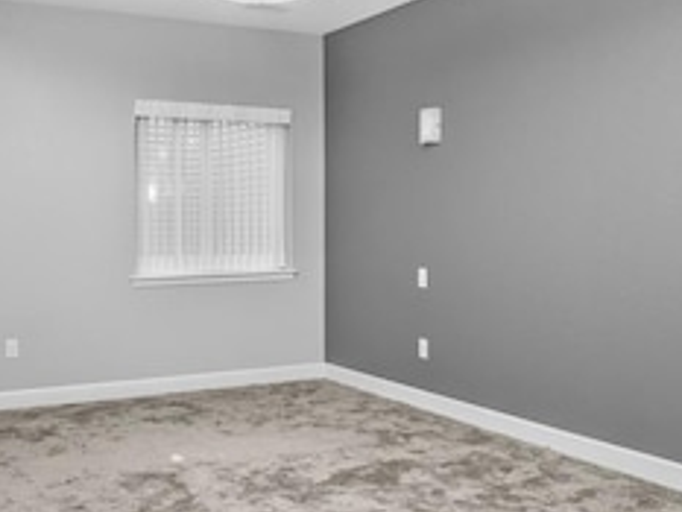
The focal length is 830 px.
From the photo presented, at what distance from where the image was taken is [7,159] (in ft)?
16.5

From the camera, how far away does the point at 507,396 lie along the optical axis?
4841 mm

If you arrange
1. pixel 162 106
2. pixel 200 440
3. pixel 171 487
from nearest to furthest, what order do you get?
pixel 171 487 → pixel 200 440 → pixel 162 106

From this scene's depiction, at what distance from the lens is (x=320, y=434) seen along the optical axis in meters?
4.74

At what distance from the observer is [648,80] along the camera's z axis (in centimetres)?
410

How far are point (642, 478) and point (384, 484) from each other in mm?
1205

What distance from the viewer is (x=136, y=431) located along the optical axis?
183 inches

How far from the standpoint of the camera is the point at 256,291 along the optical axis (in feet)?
19.8

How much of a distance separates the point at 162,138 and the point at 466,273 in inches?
87.6

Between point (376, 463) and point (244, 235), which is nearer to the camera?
point (376, 463)

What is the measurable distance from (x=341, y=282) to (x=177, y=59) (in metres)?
1.99

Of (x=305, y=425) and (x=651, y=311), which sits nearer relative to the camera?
(x=651, y=311)

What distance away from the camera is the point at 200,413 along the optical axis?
5.10m

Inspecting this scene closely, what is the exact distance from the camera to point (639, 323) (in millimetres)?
4167

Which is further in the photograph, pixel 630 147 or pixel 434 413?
pixel 434 413

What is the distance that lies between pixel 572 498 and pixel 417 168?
2.36 m

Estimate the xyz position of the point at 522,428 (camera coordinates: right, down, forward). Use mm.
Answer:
(942, 930, 4732)

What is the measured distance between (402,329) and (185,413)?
153 centimetres

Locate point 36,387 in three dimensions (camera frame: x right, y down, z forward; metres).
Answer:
(-1.97, 0.85, 5.15)

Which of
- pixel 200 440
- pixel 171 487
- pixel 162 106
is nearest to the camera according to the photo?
pixel 171 487

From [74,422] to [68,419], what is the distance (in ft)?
0.27

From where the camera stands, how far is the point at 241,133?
5.96 metres

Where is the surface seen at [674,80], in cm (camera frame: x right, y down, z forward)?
(146, -80, 399)
